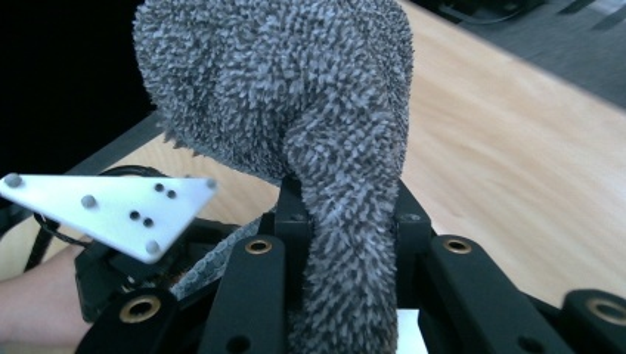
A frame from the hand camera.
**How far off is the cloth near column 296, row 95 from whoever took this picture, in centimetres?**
8.1

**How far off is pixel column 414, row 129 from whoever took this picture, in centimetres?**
33.6

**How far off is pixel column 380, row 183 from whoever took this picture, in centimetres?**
7.6

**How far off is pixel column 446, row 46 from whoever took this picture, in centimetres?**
38.8

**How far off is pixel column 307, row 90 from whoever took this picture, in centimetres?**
8.0

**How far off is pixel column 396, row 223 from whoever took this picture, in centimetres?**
7.5

